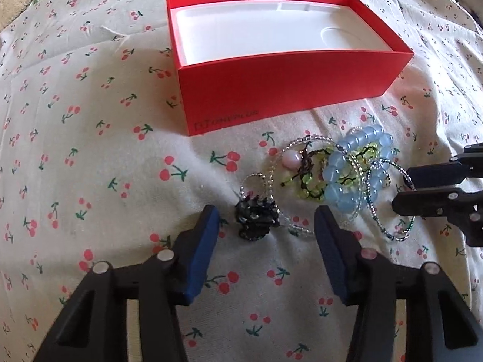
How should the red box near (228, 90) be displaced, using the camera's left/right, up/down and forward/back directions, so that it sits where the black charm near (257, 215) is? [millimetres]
right by 15 millimeters, down by 66 millimeters, forward by 1 millimeter
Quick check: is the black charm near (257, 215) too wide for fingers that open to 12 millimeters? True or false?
true
